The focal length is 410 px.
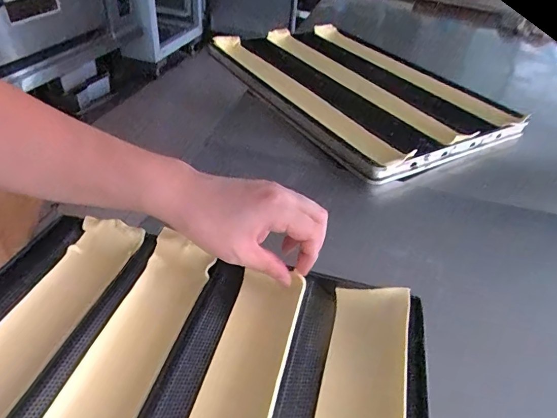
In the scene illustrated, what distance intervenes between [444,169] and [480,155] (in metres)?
0.08

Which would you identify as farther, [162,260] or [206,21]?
[206,21]

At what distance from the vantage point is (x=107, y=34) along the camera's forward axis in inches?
87.32

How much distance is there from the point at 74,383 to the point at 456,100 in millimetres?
712

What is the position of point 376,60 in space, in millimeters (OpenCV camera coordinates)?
(223, -339, 926)

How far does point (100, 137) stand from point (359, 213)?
439 mm

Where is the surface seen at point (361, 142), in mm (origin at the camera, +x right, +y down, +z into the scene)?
(144, -115, 705)

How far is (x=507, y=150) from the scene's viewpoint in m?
0.74

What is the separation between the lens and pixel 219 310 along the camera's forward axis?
0.41m

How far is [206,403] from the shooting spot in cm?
44.5

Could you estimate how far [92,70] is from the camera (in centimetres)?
230.0

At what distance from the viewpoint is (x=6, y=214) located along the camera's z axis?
4.099 ft

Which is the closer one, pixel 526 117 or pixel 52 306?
pixel 52 306

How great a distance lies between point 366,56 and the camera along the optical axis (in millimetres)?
935

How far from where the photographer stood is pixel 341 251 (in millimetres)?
793

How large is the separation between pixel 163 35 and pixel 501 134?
2.47 m

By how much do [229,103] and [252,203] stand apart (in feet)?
2.12

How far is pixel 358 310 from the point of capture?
0.40 meters

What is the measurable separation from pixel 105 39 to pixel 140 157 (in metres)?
2.20

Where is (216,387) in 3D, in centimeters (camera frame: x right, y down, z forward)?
(-6.8, 19.7, 44.8)

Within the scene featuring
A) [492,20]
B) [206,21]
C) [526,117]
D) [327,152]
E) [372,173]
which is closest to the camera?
[372,173]

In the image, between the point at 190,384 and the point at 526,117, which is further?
the point at 526,117

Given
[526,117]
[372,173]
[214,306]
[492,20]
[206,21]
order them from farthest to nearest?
[206,21] → [492,20] → [526,117] → [372,173] → [214,306]
